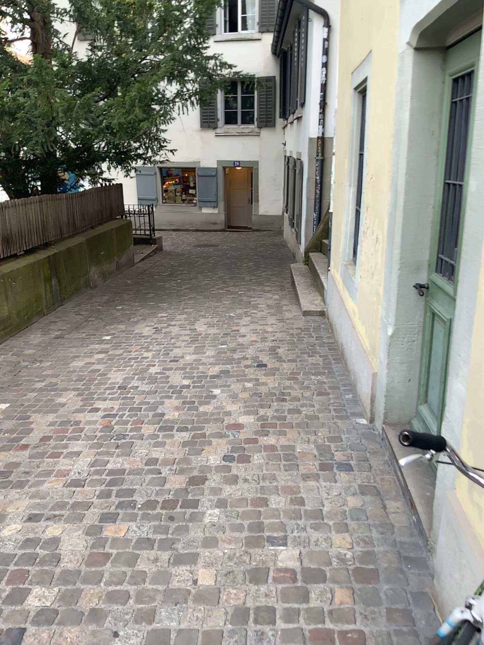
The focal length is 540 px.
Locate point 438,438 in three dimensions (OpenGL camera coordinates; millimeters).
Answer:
(406, -253, -1100)

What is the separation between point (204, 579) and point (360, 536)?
0.70 metres

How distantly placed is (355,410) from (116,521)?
5.72ft

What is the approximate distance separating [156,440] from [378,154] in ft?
7.26

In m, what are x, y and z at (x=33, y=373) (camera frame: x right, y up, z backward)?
(-1.81, -0.50, -4.64)

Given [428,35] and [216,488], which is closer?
[428,35]

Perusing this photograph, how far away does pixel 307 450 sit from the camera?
3.07 metres

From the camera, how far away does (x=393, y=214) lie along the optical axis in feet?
9.43

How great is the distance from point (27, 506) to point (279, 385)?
1.99m

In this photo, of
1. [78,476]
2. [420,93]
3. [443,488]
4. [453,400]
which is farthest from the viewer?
[78,476]

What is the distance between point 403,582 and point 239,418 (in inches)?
65.8

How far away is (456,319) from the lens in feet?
6.63

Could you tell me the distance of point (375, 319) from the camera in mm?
3383

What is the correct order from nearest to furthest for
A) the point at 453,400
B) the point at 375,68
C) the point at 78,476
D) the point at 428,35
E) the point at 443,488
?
the point at 443,488, the point at 453,400, the point at 428,35, the point at 78,476, the point at 375,68

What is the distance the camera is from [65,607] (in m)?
2.00

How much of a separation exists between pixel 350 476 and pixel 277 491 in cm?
40

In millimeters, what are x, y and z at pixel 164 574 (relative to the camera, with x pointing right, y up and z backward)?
(-310, -1043, -2154)

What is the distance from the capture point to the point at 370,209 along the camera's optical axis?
3443 mm

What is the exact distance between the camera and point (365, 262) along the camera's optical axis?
359 centimetres

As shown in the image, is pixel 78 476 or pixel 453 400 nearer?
pixel 453 400

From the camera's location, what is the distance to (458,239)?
2289 mm

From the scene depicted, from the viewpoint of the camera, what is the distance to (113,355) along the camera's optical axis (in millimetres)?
4980

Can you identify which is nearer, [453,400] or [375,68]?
[453,400]
